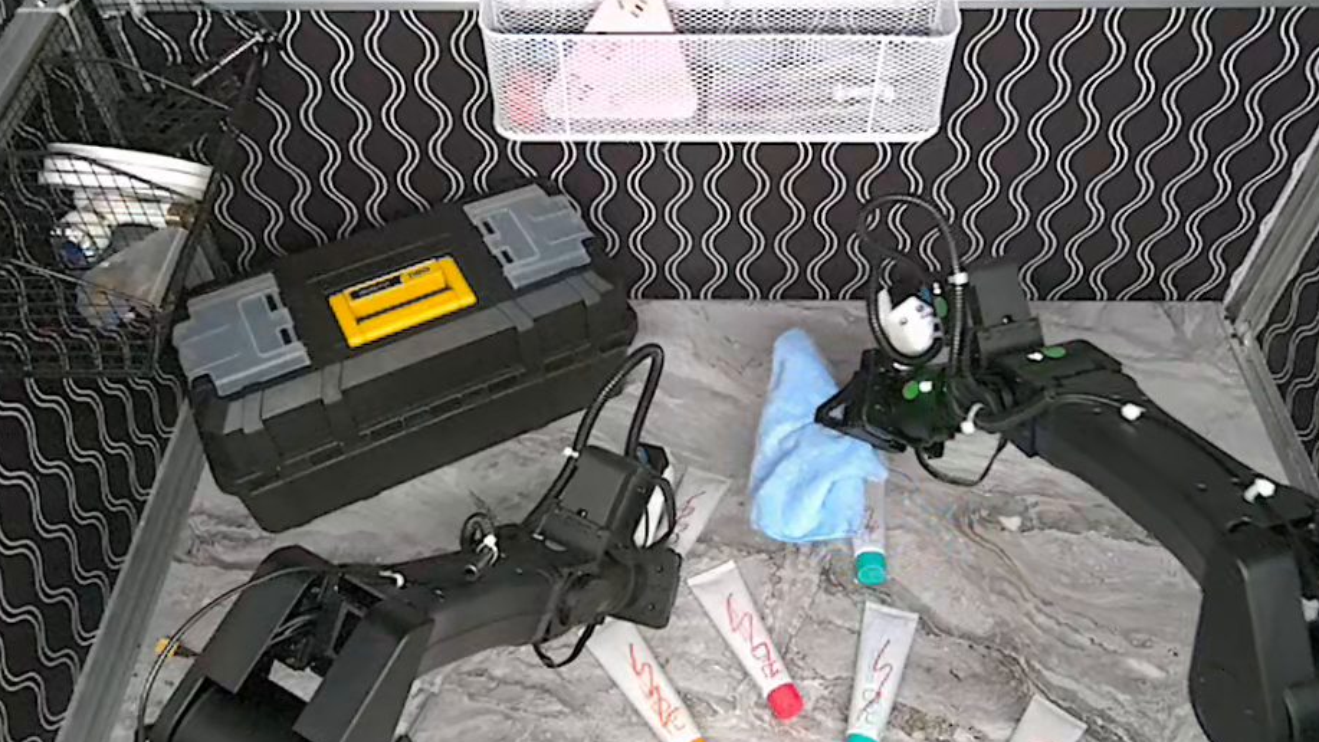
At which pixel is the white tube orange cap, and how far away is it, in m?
(623, 647), 0.947 m
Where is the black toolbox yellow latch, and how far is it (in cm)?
(406, 354), 96.3 cm
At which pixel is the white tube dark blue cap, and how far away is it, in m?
(1050, 732), 0.912 m
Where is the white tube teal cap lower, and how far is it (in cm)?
(883, 642), 95.3 cm
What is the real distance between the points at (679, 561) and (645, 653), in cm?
11.6
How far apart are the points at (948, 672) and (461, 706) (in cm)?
43.0
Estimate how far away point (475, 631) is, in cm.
61.3
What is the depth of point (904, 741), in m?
0.912
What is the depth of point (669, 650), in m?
0.962
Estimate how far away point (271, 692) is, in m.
0.526
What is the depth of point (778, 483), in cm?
91.8
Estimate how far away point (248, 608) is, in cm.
52.5
